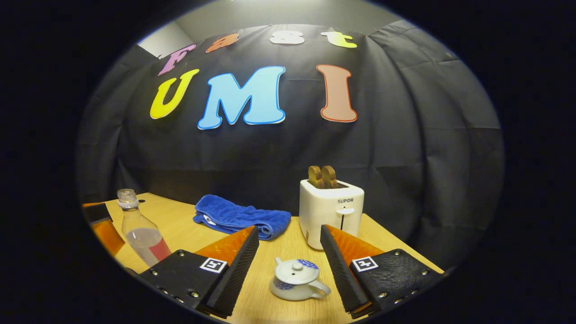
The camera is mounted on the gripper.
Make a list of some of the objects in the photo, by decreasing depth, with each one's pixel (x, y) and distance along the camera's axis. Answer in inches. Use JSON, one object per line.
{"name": "colorful letter cutout", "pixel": [338, 108], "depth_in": 20.1}
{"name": "colorful letter cutout", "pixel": [262, 87], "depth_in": 18.8}
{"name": "blue towel", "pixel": [217, 213], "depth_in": 17.0}
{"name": "toasted bread slice", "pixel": [328, 174], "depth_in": 14.4}
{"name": "toasted bread slice", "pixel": [315, 178], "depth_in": 13.9}
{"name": "white toaster", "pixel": [341, 208], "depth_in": 10.2}

